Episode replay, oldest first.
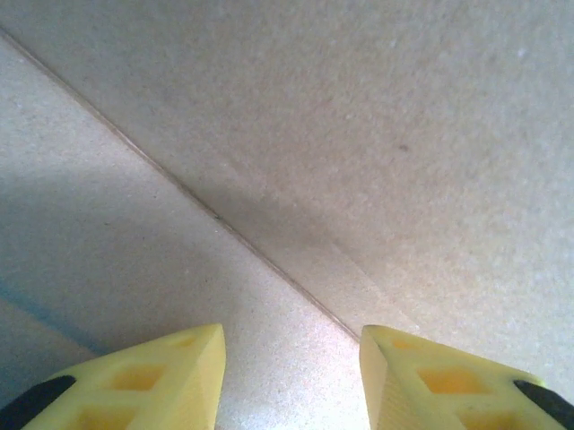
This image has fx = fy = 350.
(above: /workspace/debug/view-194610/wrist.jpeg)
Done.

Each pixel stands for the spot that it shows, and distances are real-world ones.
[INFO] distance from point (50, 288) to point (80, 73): 6 cm.
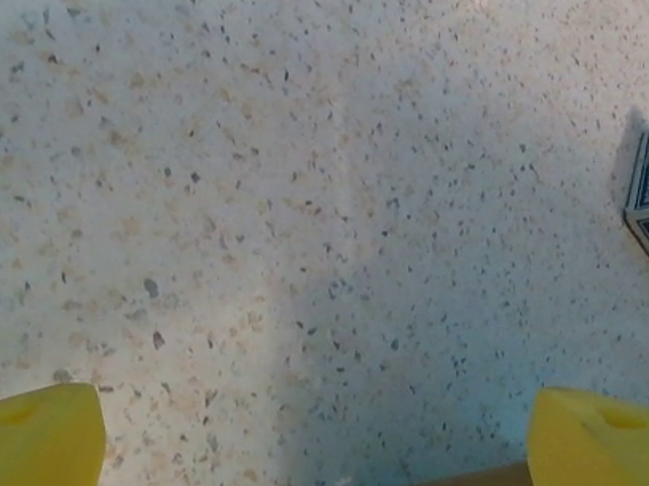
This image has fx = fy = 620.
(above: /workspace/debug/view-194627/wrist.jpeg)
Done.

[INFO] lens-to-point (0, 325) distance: 12 cm.
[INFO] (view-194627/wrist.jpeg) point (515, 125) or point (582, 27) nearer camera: Point (515, 125).
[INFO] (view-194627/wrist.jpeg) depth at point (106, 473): 13 cm.
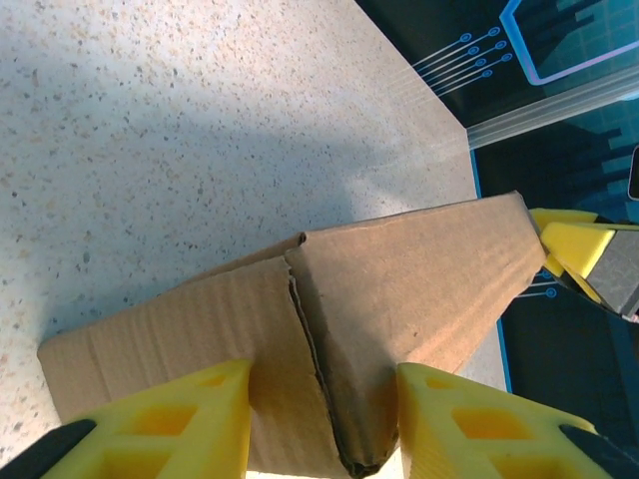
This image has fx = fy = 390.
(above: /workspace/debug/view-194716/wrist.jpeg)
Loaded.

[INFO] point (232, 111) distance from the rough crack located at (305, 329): 25 cm.
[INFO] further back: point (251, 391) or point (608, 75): Point (608, 75).
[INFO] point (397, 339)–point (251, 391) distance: 4 cm.
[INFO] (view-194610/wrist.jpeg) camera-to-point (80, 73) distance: 10 cm.
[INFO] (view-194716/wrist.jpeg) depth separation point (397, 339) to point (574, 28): 50 cm.
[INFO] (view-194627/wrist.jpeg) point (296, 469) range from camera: 16 cm.
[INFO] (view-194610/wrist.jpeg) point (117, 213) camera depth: 10 cm.
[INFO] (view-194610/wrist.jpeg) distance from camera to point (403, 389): 6 cm.
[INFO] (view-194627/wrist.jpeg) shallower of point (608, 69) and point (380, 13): Point (380, 13).
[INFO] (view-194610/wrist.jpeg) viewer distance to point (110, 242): 9 cm.
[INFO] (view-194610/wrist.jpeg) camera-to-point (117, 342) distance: 9 cm.
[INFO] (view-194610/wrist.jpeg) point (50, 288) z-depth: 8 cm.
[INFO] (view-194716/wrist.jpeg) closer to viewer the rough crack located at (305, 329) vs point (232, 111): The rough crack located at (305, 329).
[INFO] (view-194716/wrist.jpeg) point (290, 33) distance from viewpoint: 38 cm.
